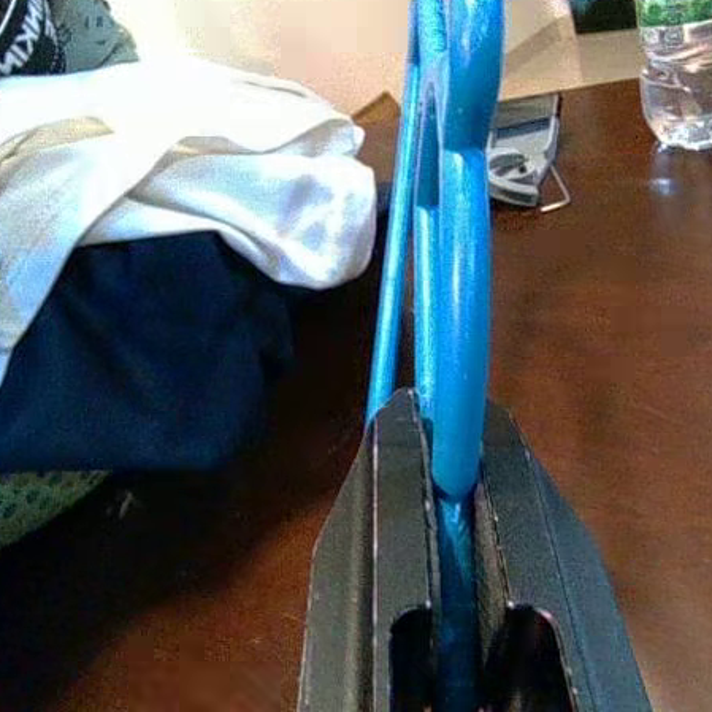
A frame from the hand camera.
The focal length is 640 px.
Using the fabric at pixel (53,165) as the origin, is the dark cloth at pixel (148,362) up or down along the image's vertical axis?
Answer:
down
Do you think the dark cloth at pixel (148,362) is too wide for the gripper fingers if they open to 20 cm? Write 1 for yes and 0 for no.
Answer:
0
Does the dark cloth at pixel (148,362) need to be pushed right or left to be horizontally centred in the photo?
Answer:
right
